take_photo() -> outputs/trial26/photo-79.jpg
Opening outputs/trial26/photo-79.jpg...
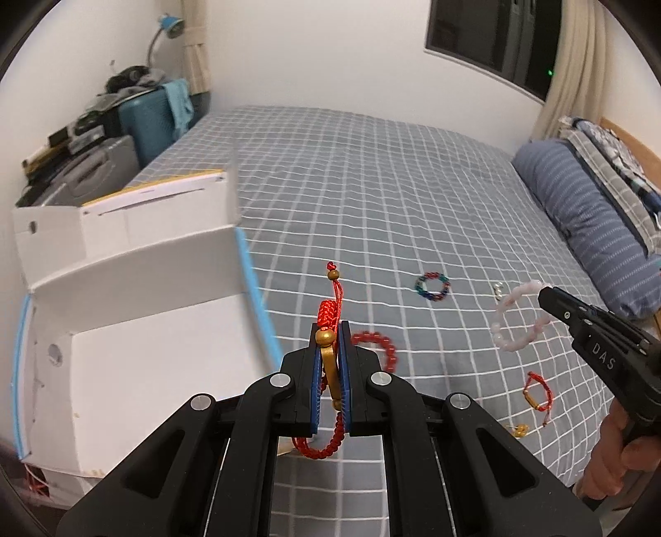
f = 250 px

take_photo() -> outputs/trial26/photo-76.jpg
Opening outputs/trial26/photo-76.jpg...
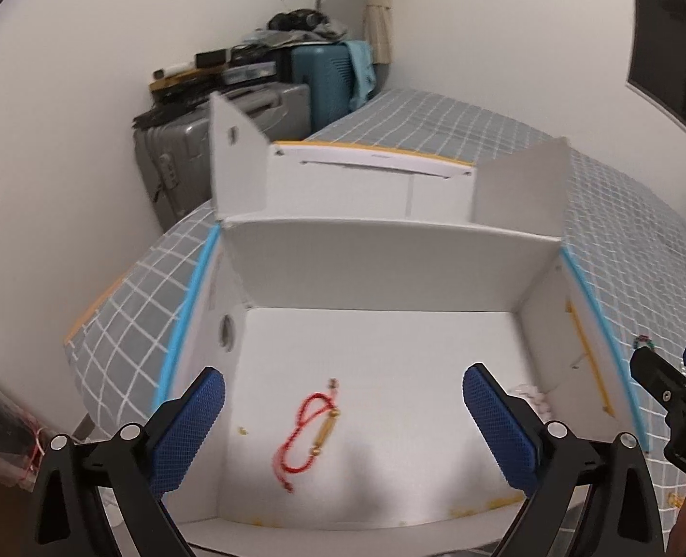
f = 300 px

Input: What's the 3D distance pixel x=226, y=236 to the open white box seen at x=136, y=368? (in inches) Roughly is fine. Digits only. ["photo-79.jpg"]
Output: 8
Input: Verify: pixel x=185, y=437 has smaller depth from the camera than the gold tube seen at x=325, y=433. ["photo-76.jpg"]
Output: yep
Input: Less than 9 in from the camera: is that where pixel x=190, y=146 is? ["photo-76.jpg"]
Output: nope
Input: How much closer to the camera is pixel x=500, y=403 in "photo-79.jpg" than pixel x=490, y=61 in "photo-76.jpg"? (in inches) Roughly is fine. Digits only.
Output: 21
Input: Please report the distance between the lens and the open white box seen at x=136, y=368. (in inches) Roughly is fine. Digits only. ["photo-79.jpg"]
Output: 9
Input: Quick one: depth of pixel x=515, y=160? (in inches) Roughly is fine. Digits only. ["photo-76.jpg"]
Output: 13
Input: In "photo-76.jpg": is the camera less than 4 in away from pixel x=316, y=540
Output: nope
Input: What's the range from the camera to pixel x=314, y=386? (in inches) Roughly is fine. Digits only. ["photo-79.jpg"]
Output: 3
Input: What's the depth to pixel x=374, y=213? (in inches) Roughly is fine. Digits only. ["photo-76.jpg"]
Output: 18
